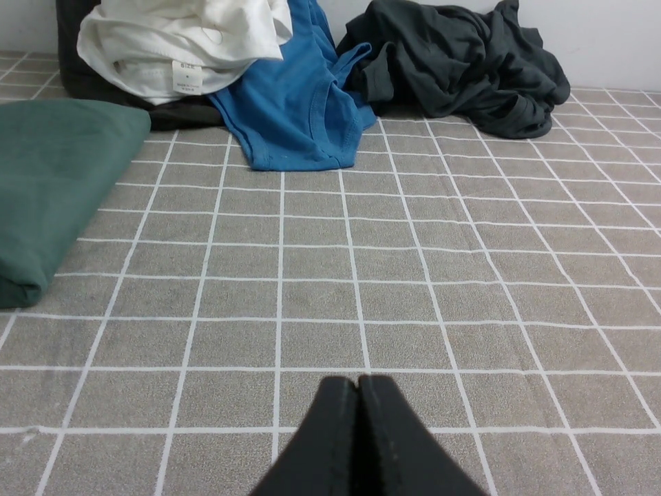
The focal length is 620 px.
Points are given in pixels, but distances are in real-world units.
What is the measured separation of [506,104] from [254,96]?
25.1cm

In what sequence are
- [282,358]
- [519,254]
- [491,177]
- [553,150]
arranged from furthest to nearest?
[553,150] → [491,177] → [519,254] → [282,358]

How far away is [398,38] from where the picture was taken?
606 millimetres

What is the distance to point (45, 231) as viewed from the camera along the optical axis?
1.190 ft

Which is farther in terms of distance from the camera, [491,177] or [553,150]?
[553,150]

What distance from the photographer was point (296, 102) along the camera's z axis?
1.879 ft

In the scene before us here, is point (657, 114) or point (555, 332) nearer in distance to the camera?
point (555, 332)

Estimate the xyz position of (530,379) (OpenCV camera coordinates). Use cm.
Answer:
(10.7, 7.1, 33.3)

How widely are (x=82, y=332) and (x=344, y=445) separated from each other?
0.283 meters

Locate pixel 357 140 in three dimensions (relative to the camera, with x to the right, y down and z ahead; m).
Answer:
(0.024, -0.095, 0.554)

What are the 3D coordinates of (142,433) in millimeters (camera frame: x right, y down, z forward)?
(-85, 84, 284)

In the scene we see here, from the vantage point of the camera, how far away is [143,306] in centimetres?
35.7

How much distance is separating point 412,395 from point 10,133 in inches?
13.80

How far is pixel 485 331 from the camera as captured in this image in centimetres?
36.3

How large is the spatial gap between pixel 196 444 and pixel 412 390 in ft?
0.363

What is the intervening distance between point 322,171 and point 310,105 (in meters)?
0.084

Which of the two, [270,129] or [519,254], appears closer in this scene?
[519,254]

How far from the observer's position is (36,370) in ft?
1.019

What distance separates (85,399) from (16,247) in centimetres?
10.1

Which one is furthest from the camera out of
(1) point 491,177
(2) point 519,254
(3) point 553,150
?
(3) point 553,150

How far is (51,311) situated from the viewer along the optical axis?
1.141ft

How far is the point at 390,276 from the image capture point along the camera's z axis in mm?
400

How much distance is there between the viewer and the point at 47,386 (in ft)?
0.995
